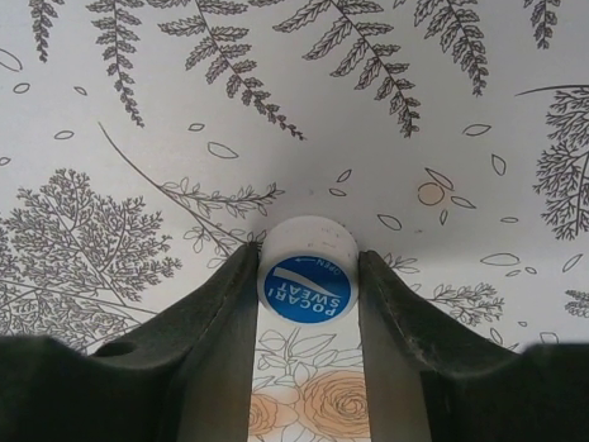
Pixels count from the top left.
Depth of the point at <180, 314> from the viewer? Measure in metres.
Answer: about 0.094 metres
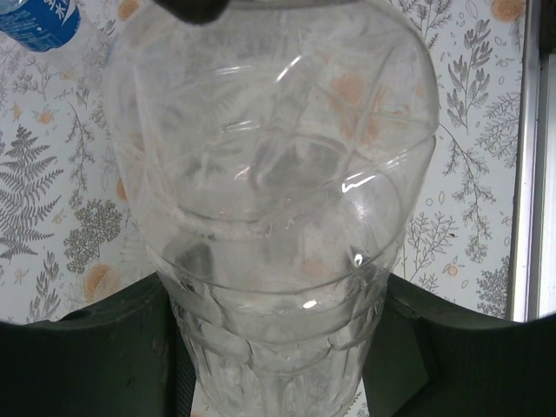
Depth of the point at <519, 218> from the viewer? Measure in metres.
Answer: about 0.290 metres
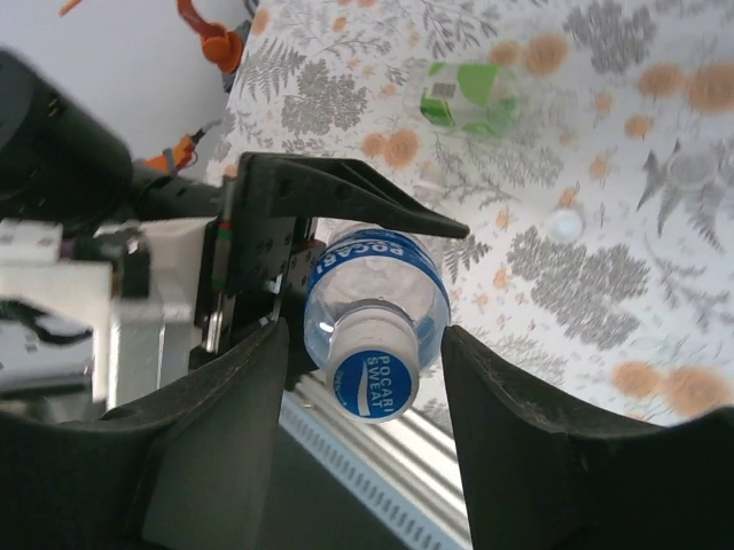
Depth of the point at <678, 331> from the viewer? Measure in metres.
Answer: about 0.352 metres
